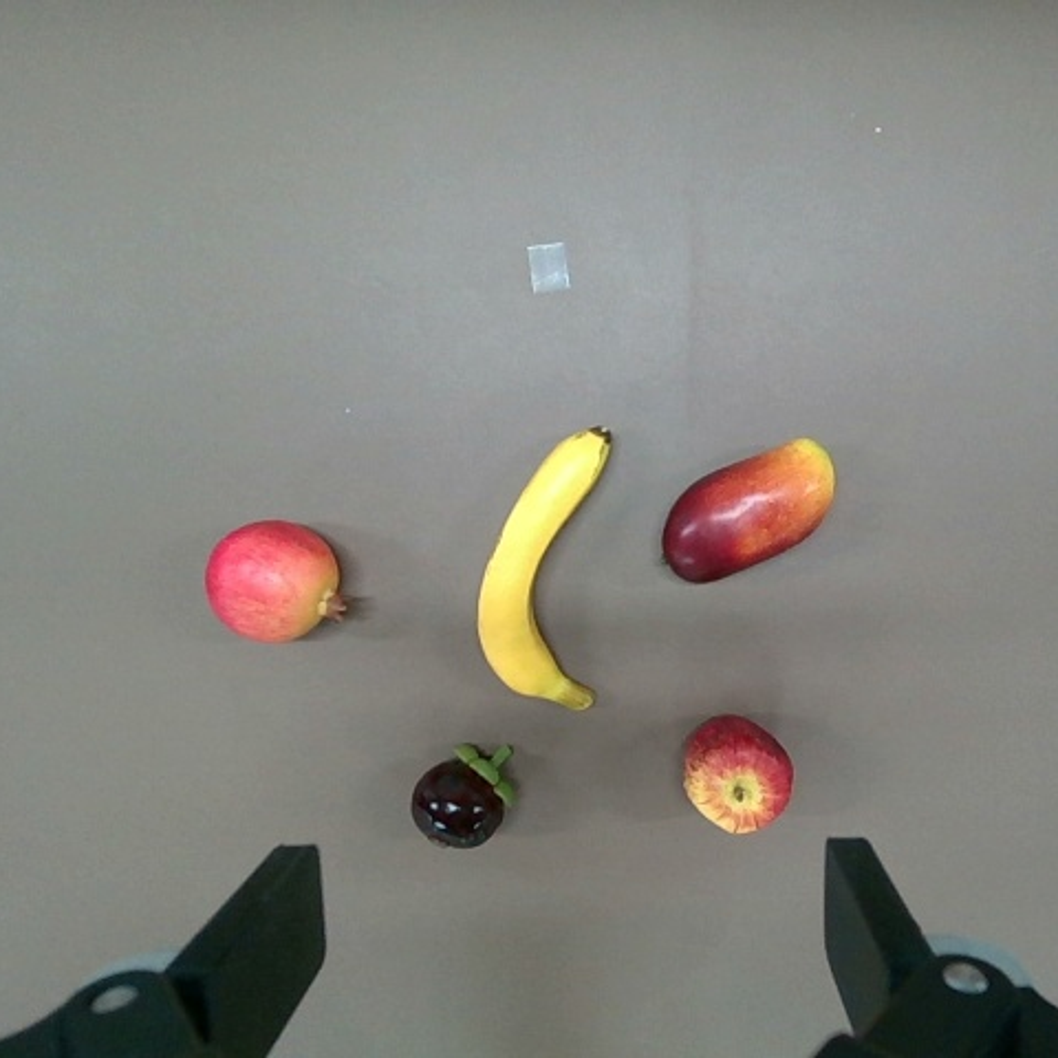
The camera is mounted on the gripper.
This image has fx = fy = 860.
Q1. the apple at (737, 761) broader than 100 millimeters
(a) Yes (b) No
A1. (b) No

Q2. how wide the round fruit at (461, 799) is?
(a) 240 millimeters (b) 66 millimeters (c) 126 millimeters
A2. (b) 66 millimeters

Q3. Please estimate how far the apple at (737, 761) lies from the round fruit at (461, 799).
(a) 390 millimeters (b) 83 millimeters (c) 180 millimeters
A3. (c) 180 millimeters

